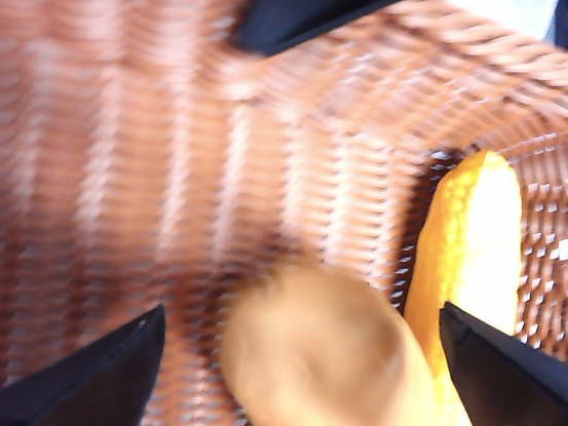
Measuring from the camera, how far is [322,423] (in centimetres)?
13.1

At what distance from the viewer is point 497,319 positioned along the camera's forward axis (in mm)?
190

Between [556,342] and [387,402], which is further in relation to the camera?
[556,342]

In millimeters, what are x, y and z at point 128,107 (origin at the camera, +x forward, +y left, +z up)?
(160, 52, 35)

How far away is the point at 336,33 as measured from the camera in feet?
0.49

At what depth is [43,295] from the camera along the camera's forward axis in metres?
0.15

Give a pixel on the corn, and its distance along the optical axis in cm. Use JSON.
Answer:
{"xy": [471, 276], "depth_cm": 18.7}

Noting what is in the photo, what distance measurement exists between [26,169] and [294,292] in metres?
0.09

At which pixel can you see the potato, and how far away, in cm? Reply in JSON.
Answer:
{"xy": [327, 379], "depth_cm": 13.9}

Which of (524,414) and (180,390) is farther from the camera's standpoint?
(180,390)

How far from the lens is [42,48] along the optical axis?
14.8cm

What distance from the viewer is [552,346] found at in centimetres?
20.7

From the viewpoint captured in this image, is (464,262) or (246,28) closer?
(246,28)

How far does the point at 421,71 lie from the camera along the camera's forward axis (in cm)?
16.8

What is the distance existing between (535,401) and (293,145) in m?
0.13

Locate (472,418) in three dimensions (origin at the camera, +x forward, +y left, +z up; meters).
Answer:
(0.109, -0.045, -0.049)

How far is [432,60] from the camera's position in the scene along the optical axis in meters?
0.16

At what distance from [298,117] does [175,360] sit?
0.343 feet

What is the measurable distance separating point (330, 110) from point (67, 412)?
141mm
